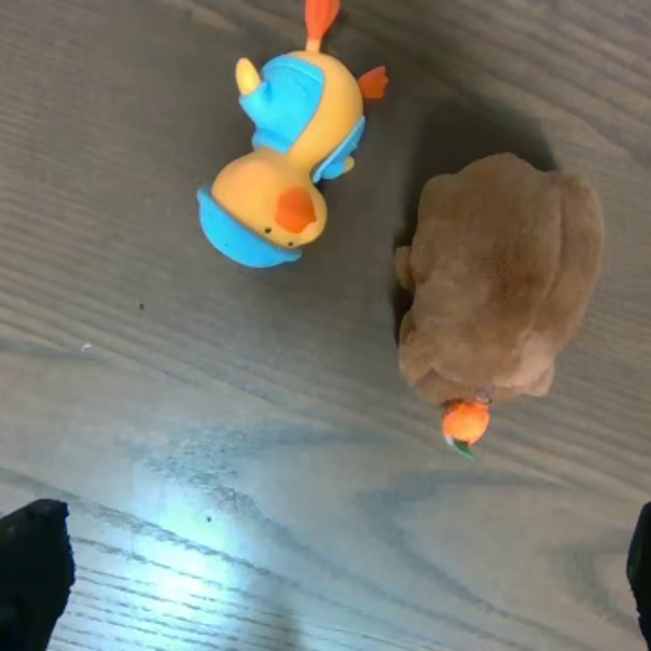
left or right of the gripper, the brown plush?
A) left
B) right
B
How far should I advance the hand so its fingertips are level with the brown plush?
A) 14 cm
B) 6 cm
A
